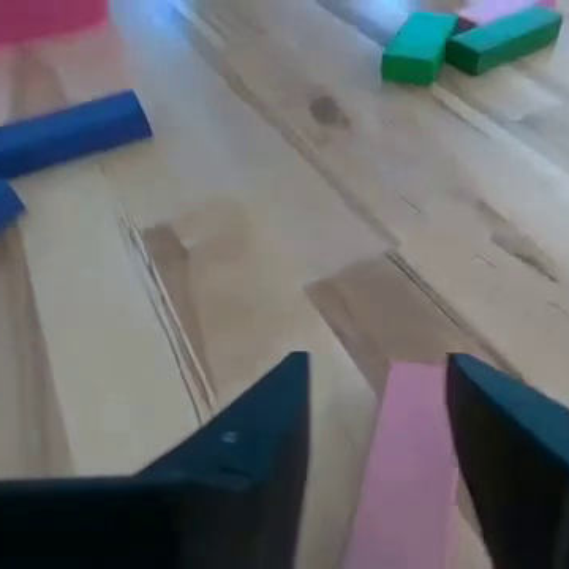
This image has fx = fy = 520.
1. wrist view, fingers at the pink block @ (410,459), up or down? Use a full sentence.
In the camera picture, the jaws need to travel toward the pink block @ (410,459) by going down.
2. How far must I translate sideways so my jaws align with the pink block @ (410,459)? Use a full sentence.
Measured left/right from the fingertips, the pink block @ (410,459) sits 9 millimetres to the right.
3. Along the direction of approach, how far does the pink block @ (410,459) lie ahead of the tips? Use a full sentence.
Counting only the direction the gripper points, the pink block @ (410,459) is ahead of the jaw tips by 21 millimetres.
